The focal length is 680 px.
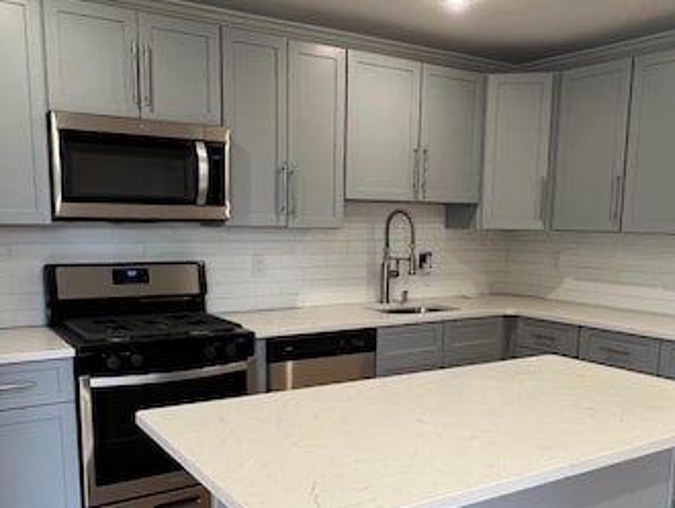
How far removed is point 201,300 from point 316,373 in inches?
28.2

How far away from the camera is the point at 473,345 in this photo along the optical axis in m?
3.85

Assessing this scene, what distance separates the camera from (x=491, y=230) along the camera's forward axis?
4670mm

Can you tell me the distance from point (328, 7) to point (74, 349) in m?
1.99

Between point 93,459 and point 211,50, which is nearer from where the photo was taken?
point 93,459

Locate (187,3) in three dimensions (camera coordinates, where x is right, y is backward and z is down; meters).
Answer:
(-0.68, -3.24, -1.13)

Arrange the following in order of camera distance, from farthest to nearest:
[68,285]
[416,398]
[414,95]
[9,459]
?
[414,95]
[68,285]
[9,459]
[416,398]

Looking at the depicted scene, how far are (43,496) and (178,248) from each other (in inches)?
53.9

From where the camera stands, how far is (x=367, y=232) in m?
4.18

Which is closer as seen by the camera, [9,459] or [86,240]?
[9,459]

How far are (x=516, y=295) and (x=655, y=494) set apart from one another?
9.33 ft

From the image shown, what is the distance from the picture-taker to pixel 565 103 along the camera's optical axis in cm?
407

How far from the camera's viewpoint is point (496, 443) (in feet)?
4.90

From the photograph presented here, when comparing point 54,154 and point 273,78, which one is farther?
point 273,78

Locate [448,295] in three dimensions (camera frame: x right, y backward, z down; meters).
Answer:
(0.75, -4.56, 0.29)

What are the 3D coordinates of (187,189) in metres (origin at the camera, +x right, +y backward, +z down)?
(-0.69, -3.16, -0.28)

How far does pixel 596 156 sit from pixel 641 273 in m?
0.74

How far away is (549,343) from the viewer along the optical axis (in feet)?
12.4

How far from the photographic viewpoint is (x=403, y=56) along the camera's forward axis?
4.04 metres

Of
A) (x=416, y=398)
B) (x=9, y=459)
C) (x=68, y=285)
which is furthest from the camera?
(x=68, y=285)

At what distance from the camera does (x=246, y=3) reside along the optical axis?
11.0 ft

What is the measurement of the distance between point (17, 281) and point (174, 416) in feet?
5.86

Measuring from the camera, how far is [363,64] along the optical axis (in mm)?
3761
